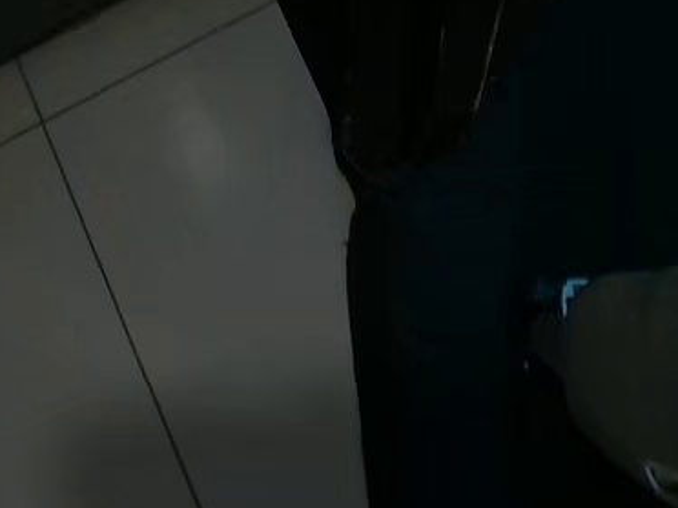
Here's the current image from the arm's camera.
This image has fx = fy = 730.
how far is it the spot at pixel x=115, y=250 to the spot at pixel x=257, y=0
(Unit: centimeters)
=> Somewhere around 31.0 cm.
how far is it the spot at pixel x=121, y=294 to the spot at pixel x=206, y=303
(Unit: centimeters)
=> Somewhere around 8.9 cm.
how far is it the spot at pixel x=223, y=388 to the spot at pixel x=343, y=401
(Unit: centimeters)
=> Somewhere around 11.3 cm.
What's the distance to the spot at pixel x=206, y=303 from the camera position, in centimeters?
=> About 69.1 cm from the camera.
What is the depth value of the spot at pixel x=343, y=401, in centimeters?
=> About 64.4 cm from the camera.
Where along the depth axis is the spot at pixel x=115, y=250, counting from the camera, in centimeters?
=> Approximately 72.2 cm.
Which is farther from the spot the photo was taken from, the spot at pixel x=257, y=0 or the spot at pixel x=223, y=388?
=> I think the spot at pixel x=257, y=0.
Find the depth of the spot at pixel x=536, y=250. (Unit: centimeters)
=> Depth: 64.1 cm.
